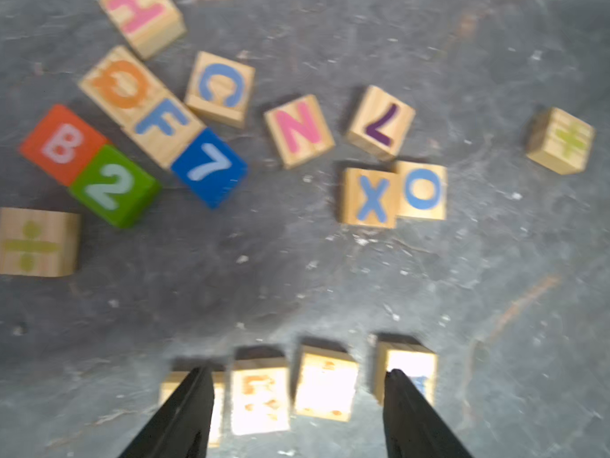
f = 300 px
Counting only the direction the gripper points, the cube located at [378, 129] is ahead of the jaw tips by 11.4 centimetres.
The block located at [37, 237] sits 14.1 centimetres from the gripper's fingertips.
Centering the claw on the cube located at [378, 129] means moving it 4.9 centimetres to the right and 5.3 centimetres up.
